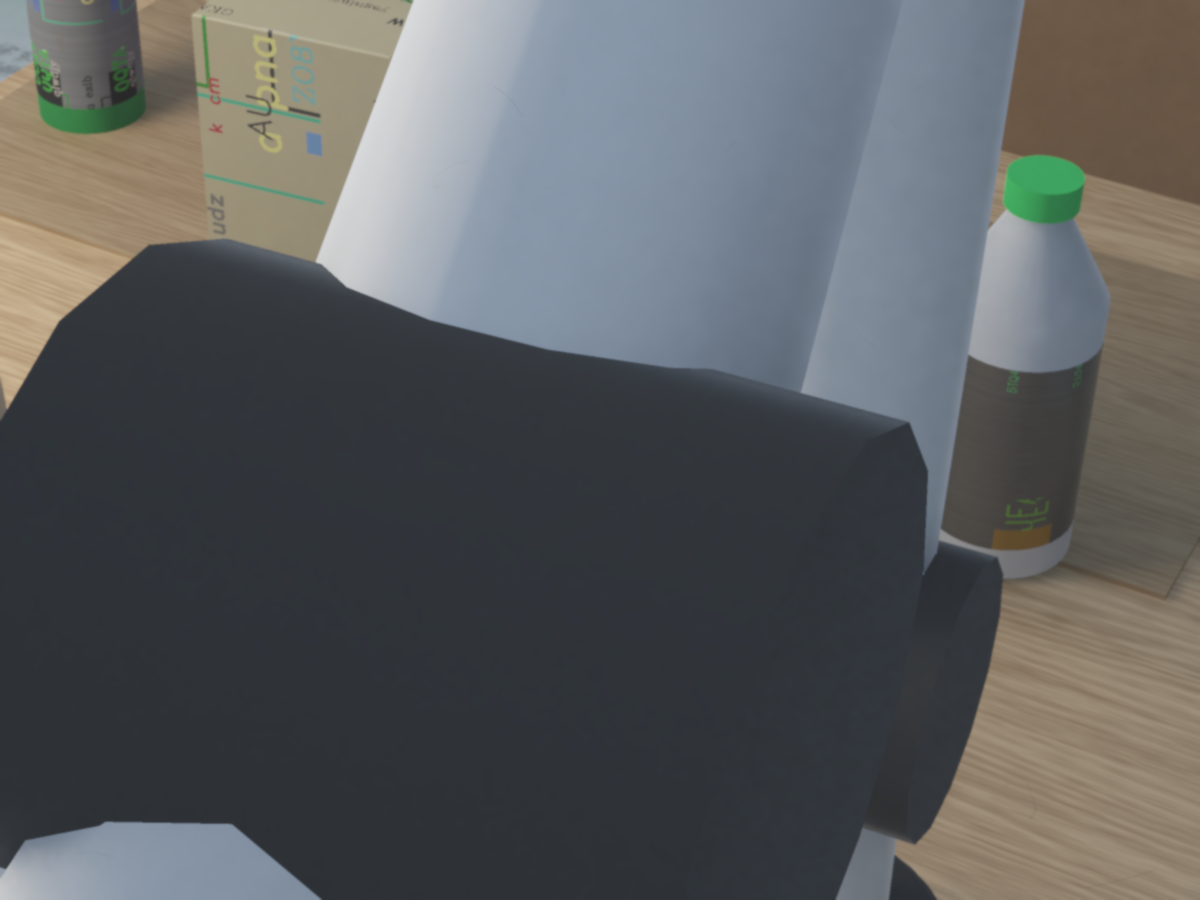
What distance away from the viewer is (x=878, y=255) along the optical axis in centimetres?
66.7

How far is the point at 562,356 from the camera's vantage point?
305 mm

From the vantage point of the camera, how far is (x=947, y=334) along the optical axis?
2.269ft

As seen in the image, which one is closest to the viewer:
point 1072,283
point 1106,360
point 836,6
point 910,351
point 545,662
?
point 545,662

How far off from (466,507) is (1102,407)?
905mm

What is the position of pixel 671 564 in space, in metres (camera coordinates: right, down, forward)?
(0.008, 0.013, 0.278)

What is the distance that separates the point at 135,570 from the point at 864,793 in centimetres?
11.0

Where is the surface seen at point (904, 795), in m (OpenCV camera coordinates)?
(0.088, 0.100, 0.728)

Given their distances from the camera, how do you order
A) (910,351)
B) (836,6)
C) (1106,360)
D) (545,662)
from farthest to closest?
(1106,360)
(910,351)
(836,6)
(545,662)

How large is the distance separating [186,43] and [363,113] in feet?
1.59

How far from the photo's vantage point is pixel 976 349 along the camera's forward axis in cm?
99.6

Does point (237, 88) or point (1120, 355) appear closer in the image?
point (237, 88)

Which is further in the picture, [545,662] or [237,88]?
[237,88]

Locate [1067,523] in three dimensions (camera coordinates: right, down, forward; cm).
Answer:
(19.5, 3.1, 105.3)

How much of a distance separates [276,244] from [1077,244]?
12.61 inches

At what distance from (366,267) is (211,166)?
0.71 metres

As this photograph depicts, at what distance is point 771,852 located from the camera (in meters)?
0.30

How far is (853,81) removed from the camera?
35.3cm

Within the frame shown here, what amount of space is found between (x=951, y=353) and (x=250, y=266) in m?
0.40

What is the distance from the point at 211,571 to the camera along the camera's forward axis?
0.947 ft

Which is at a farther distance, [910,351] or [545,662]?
[910,351]

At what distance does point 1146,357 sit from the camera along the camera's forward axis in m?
1.19

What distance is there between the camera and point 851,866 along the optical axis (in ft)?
2.58
